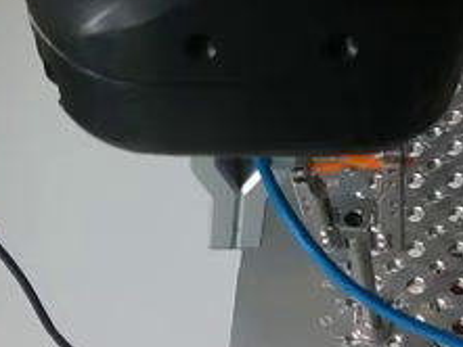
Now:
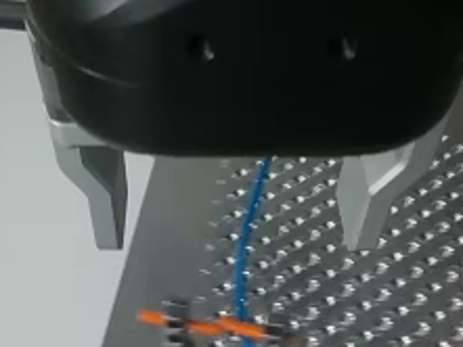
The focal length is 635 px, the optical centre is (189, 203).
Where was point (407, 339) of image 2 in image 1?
out of view
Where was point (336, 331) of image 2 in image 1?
out of view
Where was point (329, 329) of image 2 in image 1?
out of view
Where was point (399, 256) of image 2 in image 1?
out of view
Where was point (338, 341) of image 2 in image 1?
out of view
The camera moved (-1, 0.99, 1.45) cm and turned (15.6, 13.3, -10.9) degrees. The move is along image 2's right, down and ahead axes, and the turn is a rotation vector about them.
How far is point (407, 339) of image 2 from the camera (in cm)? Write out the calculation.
In image 1: out of view, so can't triangulate
Estimated depth ≈ 35.1 cm
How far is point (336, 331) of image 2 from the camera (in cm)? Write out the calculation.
In image 1: out of view, so can't triangulate
Estimated depth ≈ 35.4 cm
